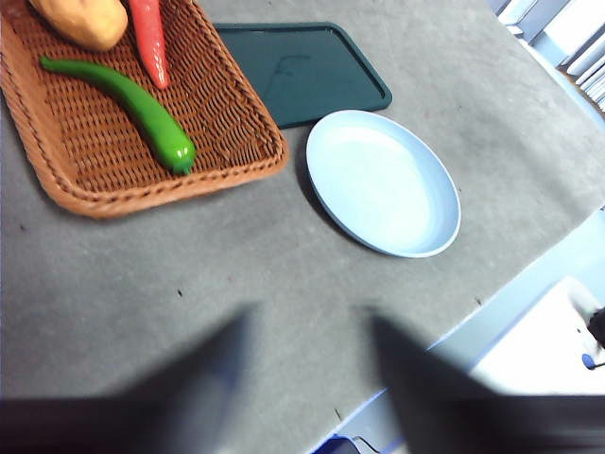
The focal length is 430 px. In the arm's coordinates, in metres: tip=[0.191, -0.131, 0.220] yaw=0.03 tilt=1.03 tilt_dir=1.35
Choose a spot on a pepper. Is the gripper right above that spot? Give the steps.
Pepper: pixel (128, 100)
Where the gripper would land: (193, 437)
Error right in the picture ≈ -0.100 m
Error up in the picture ≈ 0.253 m
Picture right, in the arm's axes = (cos(yaw), sin(yaw)) = (cos(0.03), sin(0.03)) = (1.000, 0.030)
Picture up, in the arm's axes = (-sin(yaw), cos(yaw)) = (-0.030, 1.000)
Move = error right · picture right + error up · picture up = -0.100 · (1.000, 0.030) + 0.253 · (-0.030, 1.000) = (-0.108, 0.250) m
Target = tip + move = (0.191, -0.131) + (-0.108, 0.250) = (0.083, 0.119) m
Distance to move = √((-0.108)² + 0.250²) = 0.272 m
Lined up (within 0.02 m)? 0.272 ≥ 0.02, so no
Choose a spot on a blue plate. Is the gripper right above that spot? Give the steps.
Blue plate: pixel (382, 184)
Where the gripper would land: (193, 437)
Error right in the picture ≈ 0.176 m
Error up in the picture ≈ 0.277 m
Picture right, in the arm's axes = (cos(yaw), sin(yaw)) = (cos(0.03), sin(0.03)) = (1.000, 0.030)
Picture up, in the arm's axes = (-sin(yaw), cos(yaw)) = (-0.030, 1.000)
Move = error right · picture right + error up · picture up = 0.176 · (1.000, 0.030) + 0.277 · (-0.030, 1.000) = (0.168, 0.282) m
Target = tip + move = (0.191, -0.131) + (0.168, 0.282) = (0.359, 0.151) m
Distance to move = √(0.168² + 0.282²) = 0.328 m
Lined up (within 0.02 m)? 0.328 ≥ 0.02, so no
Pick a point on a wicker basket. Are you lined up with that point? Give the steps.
Wicker basket: pixel (57, 161)
Where the gripper would land: (193, 437)
Error right in the picture ≈ -0.126 m
Error up in the picture ≈ 0.156 m
Picture right, in the arm's axes = (cos(yaw), sin(yaw)) = (cos(0.03), sin(0.03)) = (1.000, 0.030)
Picture up, in the arm's axes = (-sin(yaw), cos(yaw)) = (-0.030, 1.000)
Move = error right · picture right + error up · picture up = -0.126 · (1.000, 0.030) + 0.156 · (-0.030, 1.000) = (-0.131, 0.152) m
Target = tip + move = (0.191, -0.131) + (-0.131, 0.152) = (0.060, 0.021) m
Distance to move = √((-0.131)² + 0.152²) = 0.201 m
Lined up (within 0.02 m)? 0.201 ≥ 0.02, so no
